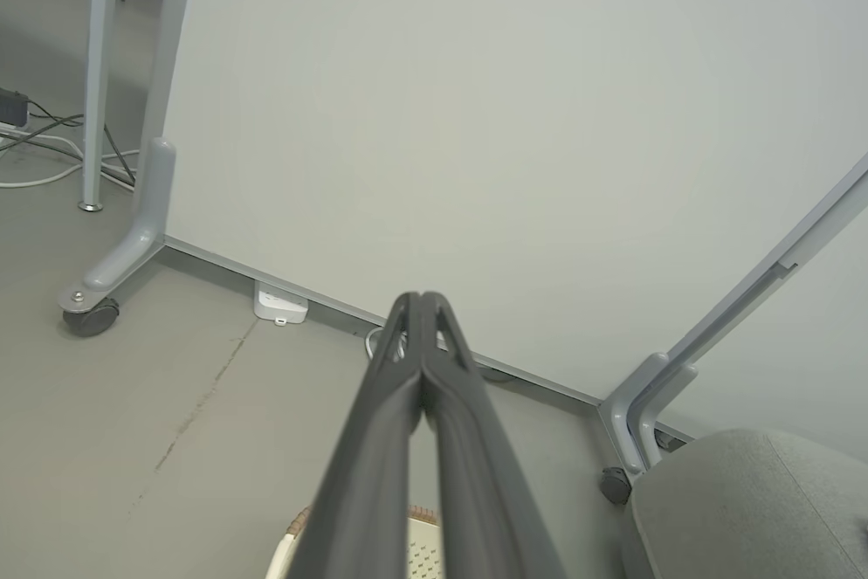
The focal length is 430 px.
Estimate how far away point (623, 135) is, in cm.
61.9
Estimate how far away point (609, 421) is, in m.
0.883
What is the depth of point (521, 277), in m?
0.748
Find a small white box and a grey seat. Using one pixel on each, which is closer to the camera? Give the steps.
Small white box: at (279, 306), depth: about 77.6 cm
Grey seat: at (753, 507), depth: about 49.4 cm
Depths: 49.4 < 77.6
Closer to the camera: grey seat
